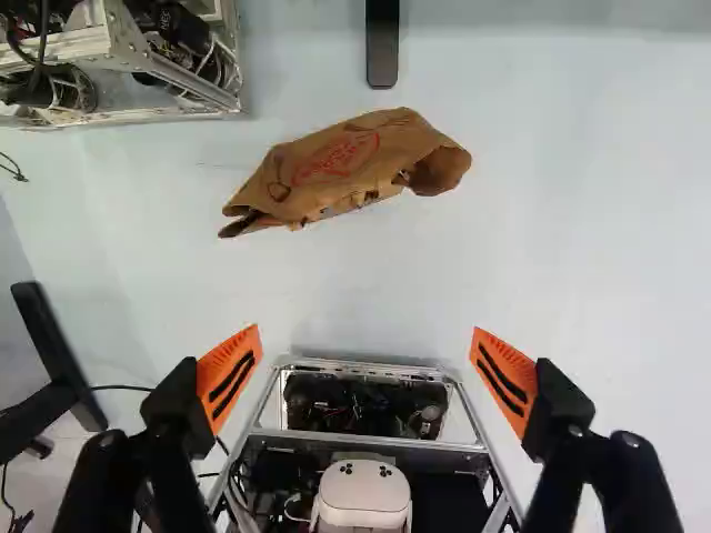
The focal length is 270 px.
1. From where the camera sits, does the point at (621, 348) lie nearer than the point at (486, 197)?
no
2. Which one is farther, camera-wise: the point at (256, 420) or the point at (371, 345)?
The point at (371, 345) is the more distant one.
3. Out of the point at (324, 23) and the point at (442, 315), which one is the farther away?
That's the point at (442, 315).
4. Give an estimate of the distance between the point at (610, 78) and the point at (256, 420). Round it.
Just about 1.11 m.
